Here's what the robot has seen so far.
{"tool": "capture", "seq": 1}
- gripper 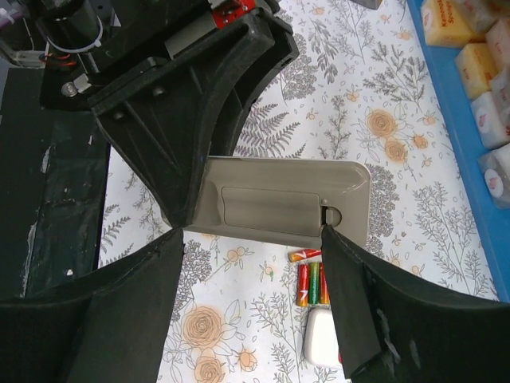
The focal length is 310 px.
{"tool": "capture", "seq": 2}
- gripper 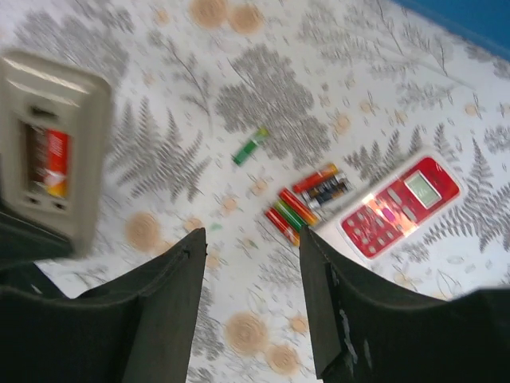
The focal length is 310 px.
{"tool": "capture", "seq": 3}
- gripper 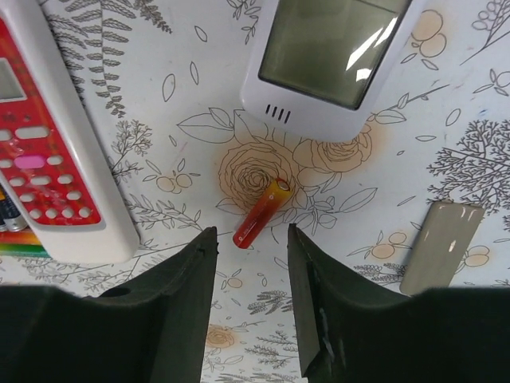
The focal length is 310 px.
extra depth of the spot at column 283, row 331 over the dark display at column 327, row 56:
0.117 m
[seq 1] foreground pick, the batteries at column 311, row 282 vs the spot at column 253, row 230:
the spot at column 253, row 230
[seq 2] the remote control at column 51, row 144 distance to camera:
0.150 m
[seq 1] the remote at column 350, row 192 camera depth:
0.151 m
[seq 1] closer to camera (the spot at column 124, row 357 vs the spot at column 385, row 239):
the spot at column 124, row 357
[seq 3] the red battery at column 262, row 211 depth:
0.152 m
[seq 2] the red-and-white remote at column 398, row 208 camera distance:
0.263 m
